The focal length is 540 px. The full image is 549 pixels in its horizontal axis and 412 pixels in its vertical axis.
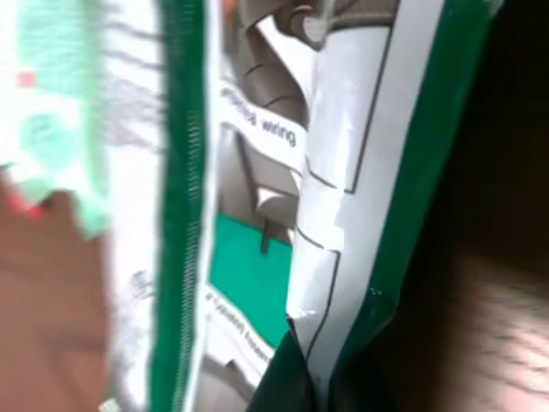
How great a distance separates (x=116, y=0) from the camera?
145mm

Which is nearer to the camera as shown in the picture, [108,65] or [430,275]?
[430,275]

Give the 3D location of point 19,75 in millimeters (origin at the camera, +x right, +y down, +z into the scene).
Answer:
(-82, -42, 177)

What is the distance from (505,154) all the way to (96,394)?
21.8cm

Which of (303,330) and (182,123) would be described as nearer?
(303,330)

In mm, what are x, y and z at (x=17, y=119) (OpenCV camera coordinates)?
(-86, -29, 185)

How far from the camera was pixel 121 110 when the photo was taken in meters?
0.156

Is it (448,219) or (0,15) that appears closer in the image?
(448,219)

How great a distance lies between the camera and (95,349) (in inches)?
9.43

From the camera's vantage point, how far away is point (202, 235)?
5.96 inches

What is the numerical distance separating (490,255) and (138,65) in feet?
0.339

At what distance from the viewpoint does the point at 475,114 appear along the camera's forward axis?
9.7 centimetres

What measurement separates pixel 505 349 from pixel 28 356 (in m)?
0.269

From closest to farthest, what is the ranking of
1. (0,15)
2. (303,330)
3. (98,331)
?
1. (303,330)
2. (0,15)
3. (98,331)

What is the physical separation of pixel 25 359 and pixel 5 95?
178 mm

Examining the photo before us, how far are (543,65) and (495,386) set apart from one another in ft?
0.211

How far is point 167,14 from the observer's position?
0.451 ft

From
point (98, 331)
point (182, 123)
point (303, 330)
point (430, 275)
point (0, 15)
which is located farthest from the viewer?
point (98, 331)

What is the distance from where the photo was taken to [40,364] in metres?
0.291

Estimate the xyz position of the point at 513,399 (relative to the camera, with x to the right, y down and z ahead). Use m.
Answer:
(0.048, 0.039, 0.106)

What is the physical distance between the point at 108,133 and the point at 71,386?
0.159 metres

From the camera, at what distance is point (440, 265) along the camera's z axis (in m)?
0.110

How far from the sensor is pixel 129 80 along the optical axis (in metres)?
0.151
